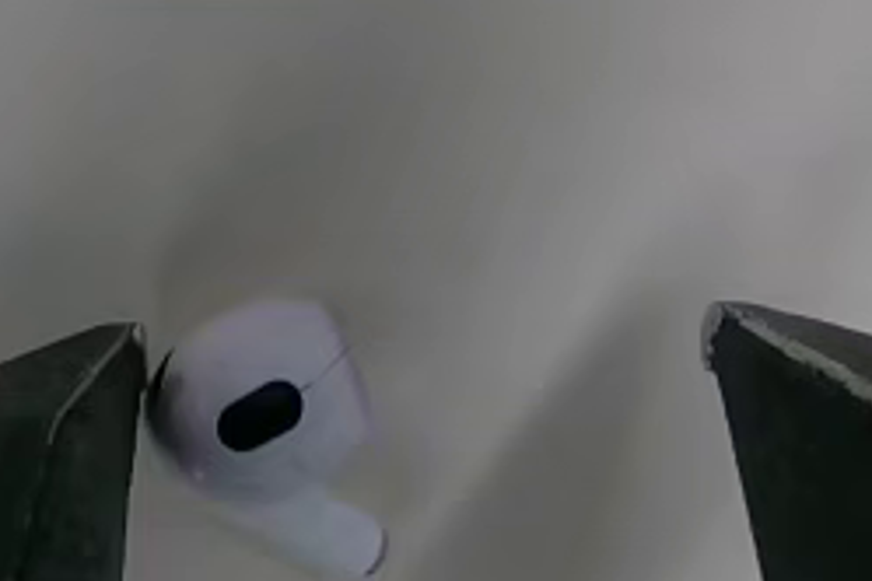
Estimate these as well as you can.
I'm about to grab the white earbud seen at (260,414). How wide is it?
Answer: 1.5 cm
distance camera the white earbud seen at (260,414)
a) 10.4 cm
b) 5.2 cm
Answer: a
